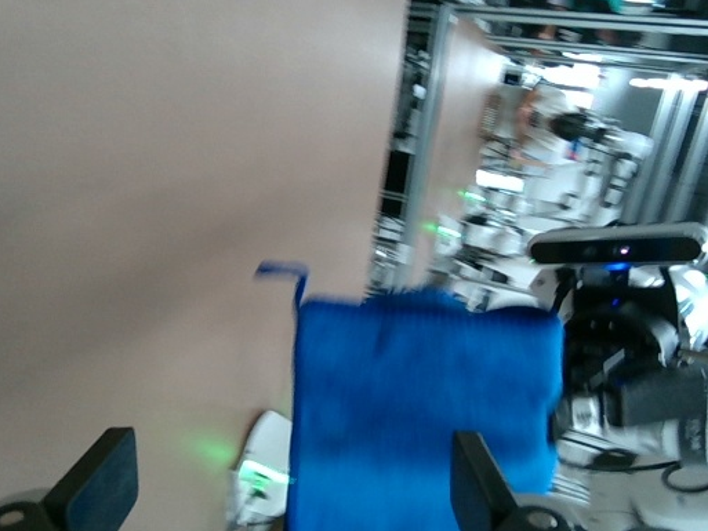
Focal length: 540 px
- i need the depth for point <109, 51>
a) 49 cm
b) 87 cm
c) 28 cm
- a)
- Tell me whether point <2, 93> is closer to the camera than point <561, 517>.
a) Yes
b) No
- b)
- distance camera point <37, 254>
a) 22 cm
b) 46 cm
c) 10 cm
d) 99 cm
- b)
- Quick one: depth of point <187, 131>?
a) 36 cm
b) 63 cm
- b)
- From where this photo was taken, how far away is point <643, 345>?
a) 49 cm
b) 33 cm
- b)
- Please report the distance between the lens and point <584, 250>.
a) 35 cm
b) 50 cm
c) 25 cm
- a)
- In three-dimensional space, how far apart are point <109, 51> and point <187, 131>?
a) 29 cm
b) 108 cm
c) 56 cm
d) 15 cm
- d)
